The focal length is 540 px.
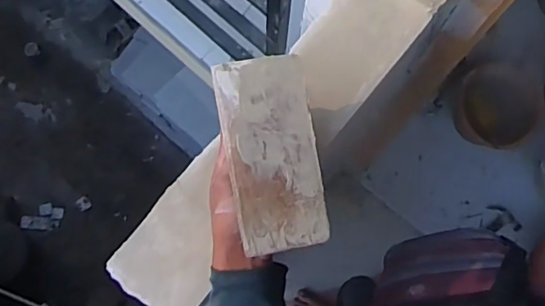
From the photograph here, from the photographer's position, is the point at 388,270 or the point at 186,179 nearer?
the point at 186,179

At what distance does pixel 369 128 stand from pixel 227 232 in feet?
3.703

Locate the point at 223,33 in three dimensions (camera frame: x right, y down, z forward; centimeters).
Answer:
(-14.8, -36.1, 164.6)

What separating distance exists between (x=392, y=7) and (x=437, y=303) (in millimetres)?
345

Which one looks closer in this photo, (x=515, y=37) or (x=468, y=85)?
(x=468, y=85)

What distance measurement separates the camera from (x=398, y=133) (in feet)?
5.260

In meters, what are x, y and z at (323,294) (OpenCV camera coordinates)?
(0.142, 0.394, 1.507)

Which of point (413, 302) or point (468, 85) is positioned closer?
point (413, 302)

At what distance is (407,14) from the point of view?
0.614 m

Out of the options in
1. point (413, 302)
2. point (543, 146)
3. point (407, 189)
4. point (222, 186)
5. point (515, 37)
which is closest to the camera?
point (222, 186)

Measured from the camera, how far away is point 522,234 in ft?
4.884

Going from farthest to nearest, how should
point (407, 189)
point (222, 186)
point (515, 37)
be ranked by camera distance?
point (515, 37), point (407, 189), point (222, 186)

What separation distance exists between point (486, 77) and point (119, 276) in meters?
1.218

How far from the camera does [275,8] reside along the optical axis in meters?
1.148

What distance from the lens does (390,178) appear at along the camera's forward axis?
5.176ft

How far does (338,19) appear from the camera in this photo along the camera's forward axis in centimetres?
60.7

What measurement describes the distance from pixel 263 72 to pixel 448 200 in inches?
47.48

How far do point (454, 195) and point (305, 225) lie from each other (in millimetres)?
1191

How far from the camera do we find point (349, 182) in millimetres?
1553

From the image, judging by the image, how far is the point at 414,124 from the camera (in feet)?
5.287

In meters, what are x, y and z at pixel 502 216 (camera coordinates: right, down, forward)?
(0.649, 0.179, 1.535)

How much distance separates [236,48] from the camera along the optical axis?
5.281ft

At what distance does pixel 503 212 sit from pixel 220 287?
1.248 metres
